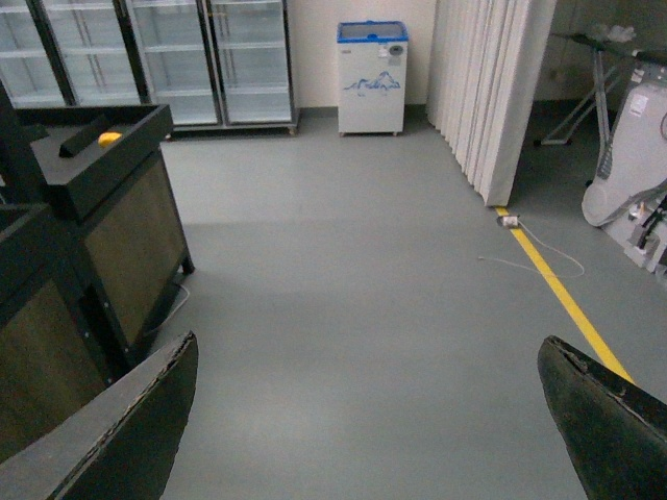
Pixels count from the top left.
[request] Which is further into the scene, the spot at column 118, row 317 or the spot at column 159, row 426?
A) the spot at column 159, row 426
B) the spot at column 118, row 317
[reply] B
[request] how far away is the spot at column 79, row 439 from the camera in this shot
A) 6.5 cm
B) 13.7 cm
[reply] A
[request] Report the depth value at the spot at column 647, row 440.
A) 3.9 cm
B) 6.9 cm
[reply] B
[request] Please determine how far apart the spot at column 79, row 439 and the spot at column 616, row 453 are.
A) 9.3 cm
B) 3.6 cm
C) 2.3 cm
D) 5.8 cm
[reply] A
[request] Let me know the depth of the spot at column 645, row 407.
A) 4.2 cm
B) 7.3 cm
[reply] B
[request] how far away is the spot at column 616, row 453 from the camera in this shot
A) 7.6 cm
B) 4.5 cm
C) 12.7 cm
D) 21.1 cm
[reply] A
